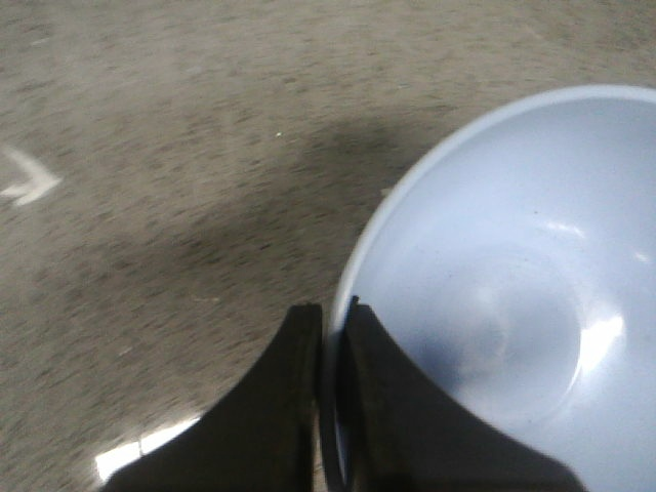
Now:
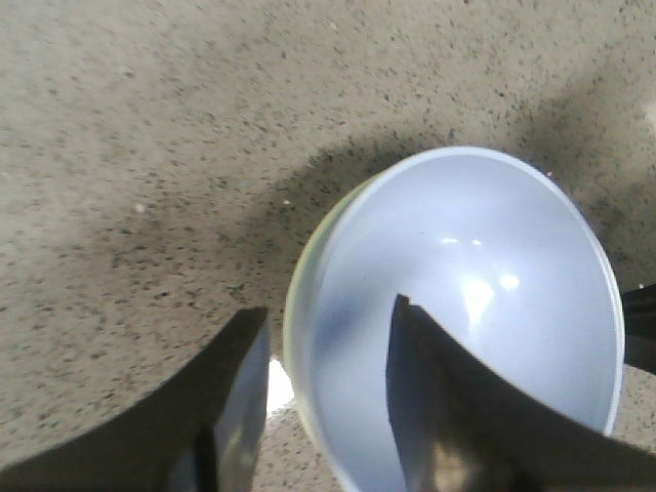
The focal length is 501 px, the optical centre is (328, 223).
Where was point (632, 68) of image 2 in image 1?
out of view
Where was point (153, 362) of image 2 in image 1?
hidden
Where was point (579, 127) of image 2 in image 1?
out of view
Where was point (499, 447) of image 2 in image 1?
on the gripper
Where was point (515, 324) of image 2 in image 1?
out of view
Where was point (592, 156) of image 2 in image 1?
out of view
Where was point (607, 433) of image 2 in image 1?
out of view
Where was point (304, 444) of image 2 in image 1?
hidden
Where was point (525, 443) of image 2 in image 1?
on the gripper
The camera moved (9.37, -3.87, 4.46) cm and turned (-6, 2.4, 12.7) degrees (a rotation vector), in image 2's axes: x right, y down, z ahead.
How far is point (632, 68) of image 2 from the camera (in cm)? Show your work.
Match in image 1: out of view, so can't triangulate
Depth by eye ≈ 27.3 cm
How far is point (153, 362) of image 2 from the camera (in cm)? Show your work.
Match in image 1: hidden, so can't triangulate
Depth by eye ≈ 21.8 cm
